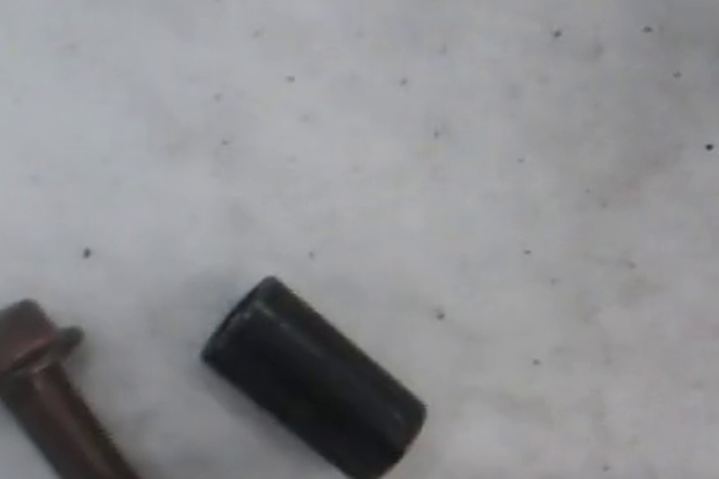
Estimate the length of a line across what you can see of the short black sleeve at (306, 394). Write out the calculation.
True span ≈ 1.7 cm
Edge pixels: (282, 425), (350, 341)
Apparent span = sqrt((350 - 282)^2 + (425 - 341)^2) = 108 px
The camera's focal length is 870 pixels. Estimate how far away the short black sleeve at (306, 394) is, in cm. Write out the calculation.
Distance from the camera = focal length * true span / apparent span = 870 * 1.7 / 108 = 13.7 cm
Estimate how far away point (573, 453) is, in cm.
16.5
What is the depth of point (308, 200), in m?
0.146
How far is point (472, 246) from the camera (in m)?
0.154
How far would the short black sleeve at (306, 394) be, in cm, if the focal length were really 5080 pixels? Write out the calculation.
Distance from the camera = focal length * true span / apparent span = 5080 * 1.7 / 108 = 80.0 cm
